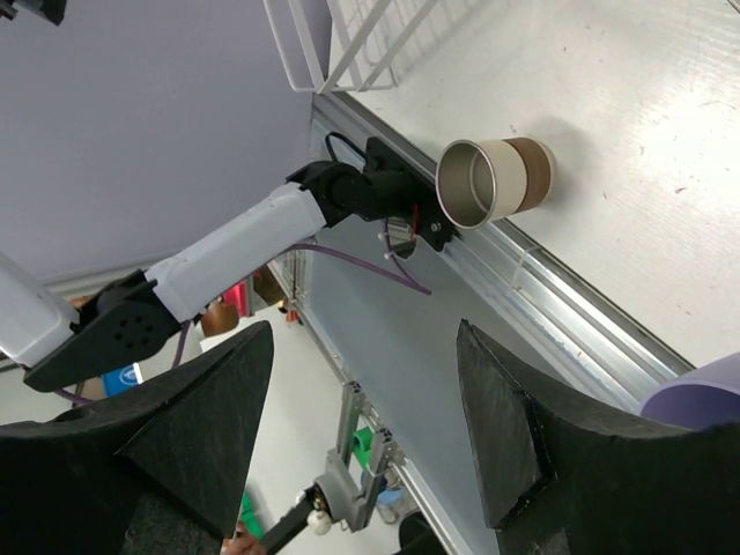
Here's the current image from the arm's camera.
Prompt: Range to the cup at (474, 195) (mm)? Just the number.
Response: 445

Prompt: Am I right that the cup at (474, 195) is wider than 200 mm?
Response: no

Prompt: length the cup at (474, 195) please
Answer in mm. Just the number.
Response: 103

